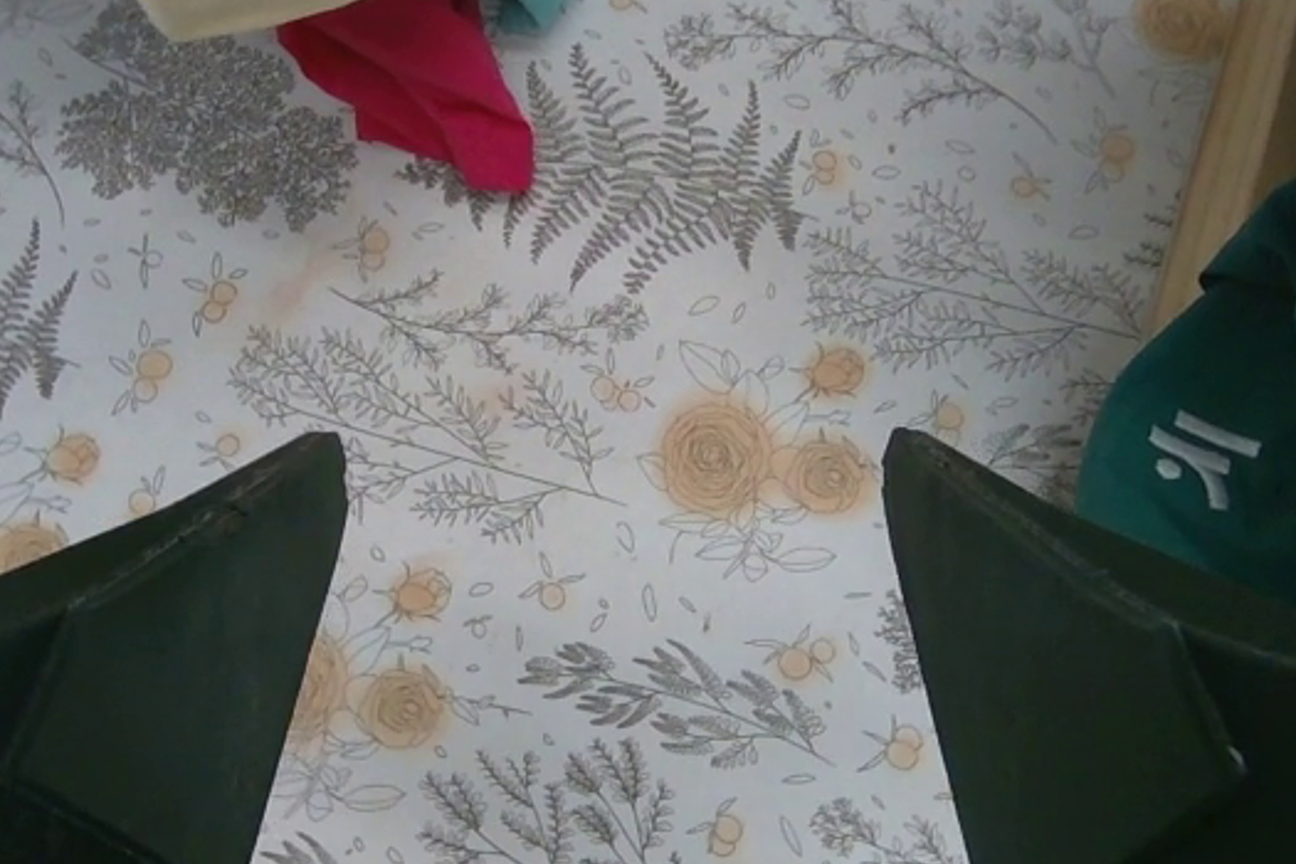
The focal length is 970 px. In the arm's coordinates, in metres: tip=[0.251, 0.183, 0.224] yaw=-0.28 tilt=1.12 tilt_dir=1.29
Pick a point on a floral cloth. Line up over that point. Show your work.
Floral cloth: at (855, 193)
Where the gripper would land: (621, 522)
Error right in the image: about 0.091 m
Error up in the image: about 0.126 m
Image right, in the arm's axes = (cos(yaw), sin(yaw)) = (cos(-0.28), sin(-0.28)) = (0.961, -0.276)
Image up, in the arm's axes = (-sin(yaw), cos(yaw)) = (0.276, 0.961)
Move = error right * image right + error up * image up = 0.091 * (0.961, -0.276) + 0.126 * (0.276, 0.961) = (0.122, 0.096) m
New position = tip + move = (0.251, 0.183) + (0.122, 0.096) = (0.373, 0.279) m
Length of the move = sqrt(0.122^2 + 0.096^2) = 0.155 m
Already lined up (within 0.02 m)? 0.155 >= 0.02, so no
